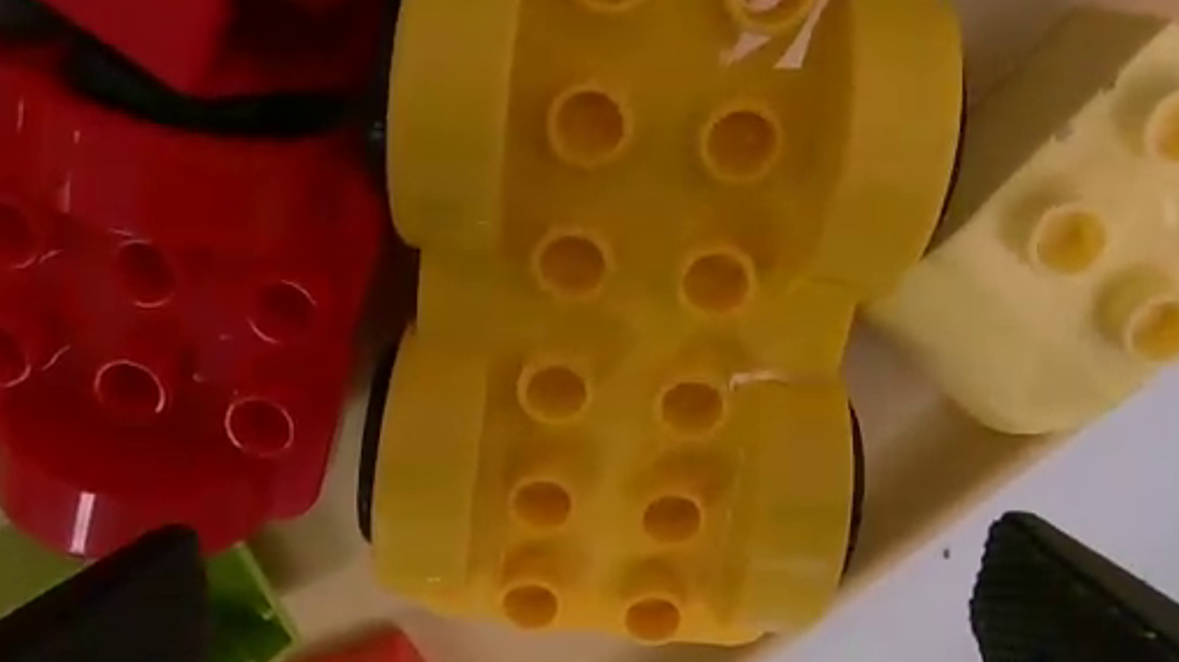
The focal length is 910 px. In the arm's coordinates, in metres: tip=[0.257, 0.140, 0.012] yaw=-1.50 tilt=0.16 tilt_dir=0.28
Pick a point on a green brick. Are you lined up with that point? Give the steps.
Green brick: at (238, 630)
Where the gripper would land: (600, 477)
Offset right in the image: about -0.056 m
Offset up in the image: about -0.036 m
Image right, in the arm's axes = (cos(yaw), sin(yaw)) = (cos(-1.50), sin(-1.50)) = (0.071, -0.997)
Image up, in the arm's axes = (-sin(yaw), cos(yaw)) = (0.997, 0.071)
Move = offset right * image right + offset up * image up = -0.056 * (0.071, -0.997) + (-0.036) * (0.997, 0.071) = (-0.040, 0.053) m
New position = tip + move = (0.257, 0.140) + (-0.040, 0.053) = (0.217, 0.193) m
Length of the move = sqrt((-0.040)^2 + 0.053^2) = 0.066 m
Lined up (within 0.02 m)? 0.066 >= 0.02, so no
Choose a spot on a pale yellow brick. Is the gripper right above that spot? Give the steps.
Pale yellow brick: at (1131, 220)
Where the gripper would land: (600, 477)
Offset right in the image: about 0.059 m
Offset up in the image: about 0.033 m
Image right, in the arm's axes = (cos(yaw), sin(yaw)) = (cos(-1.50), sin(-1.50)) = (0.071, -0.997)
Image up, in the arm's axes = (-sin(yaw), cos(yaw)) = (0.997, 0.071)
Move = offset right * image right + offset up * image up = 0.059 * (0.071, -0.997) + 0.033 * (0.997, 0.071) = (0.037, -0.056) m
New position = tip + move = (0.257, 0.140) + (0.037, -0.056) = (0.294, 0.084) m
Length of the move = sqrt(0.037^2 + (-0.056)^2) = 0.067 m
Lined up (within 0.02 m)? 0.067 >= 0.02, so no
